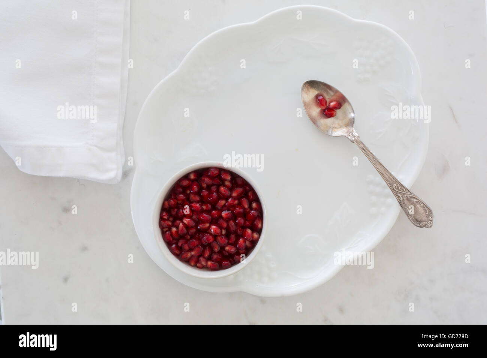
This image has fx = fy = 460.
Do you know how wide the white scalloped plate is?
It's about 248 millimetres across.
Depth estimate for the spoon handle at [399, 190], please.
334 millimetres or so.
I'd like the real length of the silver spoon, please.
Somewhere around 142 millimetres.
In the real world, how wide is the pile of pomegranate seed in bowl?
My estimate is 79 millimetres.
